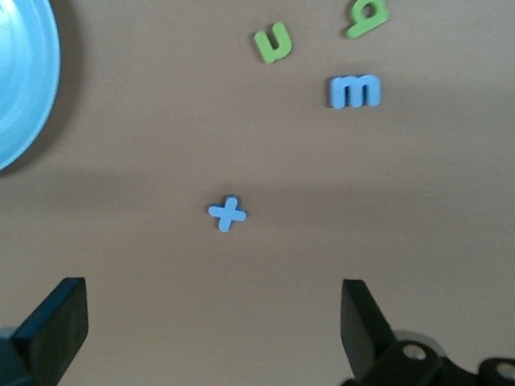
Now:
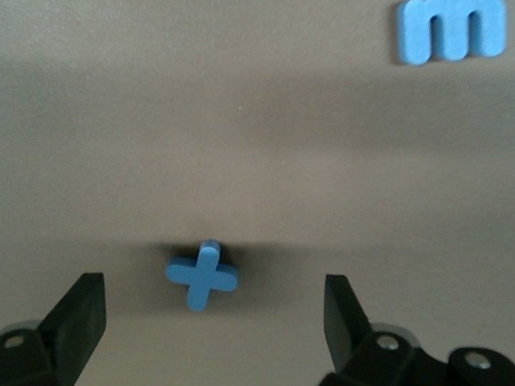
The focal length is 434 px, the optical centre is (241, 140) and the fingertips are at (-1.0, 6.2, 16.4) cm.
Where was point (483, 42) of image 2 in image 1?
[369, 99]
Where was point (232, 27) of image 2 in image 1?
[249, 87]
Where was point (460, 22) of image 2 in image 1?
[359, 89]
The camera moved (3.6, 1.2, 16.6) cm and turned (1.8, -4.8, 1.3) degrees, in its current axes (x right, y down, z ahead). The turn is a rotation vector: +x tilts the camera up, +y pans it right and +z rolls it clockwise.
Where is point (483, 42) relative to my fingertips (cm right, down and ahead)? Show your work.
Match in image 1: (369, 99)
Lens distortion: small
With the camera's turn undone = (369, 99) rotated by (-1.8, 4.8, -1.3) degrees = (408, 108)
Disparity in x = 408 - 483 = -75 px
Pixels from centre = 408 - 241 = 167 px
Depth = (focal length · move right - pixels from centre · move ahead) / disparity = (434 · 3.6 - 167 · 16.6) / (-75) = (1562.4 - 2772.2) / (-75) = -1209.8 / (-75) = 16.1 cm
Right of the camera = (x - centre x) · depth / focal length = (483 - 241) · 16.1 / 434 = 9.0 cm
Down from the camera = (y - centre y) · depth / focal length = (42 - 140) · 16.1 / 434 = -3.6 cm
From the fingertips = (right, down, depth) - fingertips = (9.0, -3.6, 16.1) - (-1.0, 6.2, 16.4) = (10.0, -9.8, -0.3) cm
Would the fingertips close on that exact spot? no
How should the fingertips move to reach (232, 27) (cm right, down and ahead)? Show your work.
Match in image 1: (249, 87)
Lens distortion: small
With the camera's turn undone = (249, 87) rotated by (-1.8, 4.8, -1.3) degrees = (284, 100)
Disparity in y = 100 - 27 = 73 px
Pixels from centre = 100 - 140 = -40 px
Depth = (focal length · move down - pixels from centre · move ahead) / disparity = (434 · 1.2 - (-40) · 16.6) / 73 = (520.8 - (-664)) / 73 = 1184.8 / 73 = 16.2 cm
Right of the camera = (x - centre x) · depth / focal length = (232 - 241) · 16.2 / 434 = -0.3 cm
Down from the camera = (y - centre y) · depth / focal length = (27 - 140) · 16.2 / 434 = -4.2 cm
From the fingertips = (right, down, depth) - fingertips = (-0.3, -4.2, 16.2) - (-1.0, 6.2, 16.4) = (0.7, -10.4, -0.2) cm
Would the fingertips close on that exact spot? no
